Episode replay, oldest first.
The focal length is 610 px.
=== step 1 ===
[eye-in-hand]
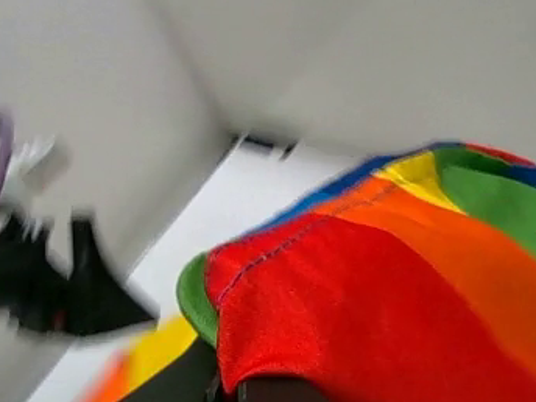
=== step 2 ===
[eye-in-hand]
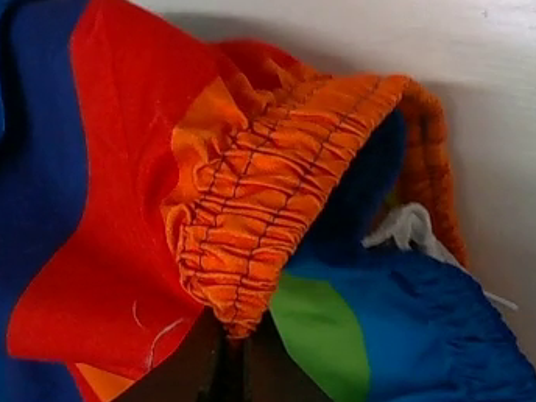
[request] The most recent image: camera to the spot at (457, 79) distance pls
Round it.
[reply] 0.21 m, roughly.
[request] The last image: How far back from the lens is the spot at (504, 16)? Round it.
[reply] Its depth is about 0.19 m.
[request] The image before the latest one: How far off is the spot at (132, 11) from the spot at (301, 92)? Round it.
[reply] My estimate is 0.28 m.
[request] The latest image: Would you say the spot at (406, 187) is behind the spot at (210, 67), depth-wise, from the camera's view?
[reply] Yes.
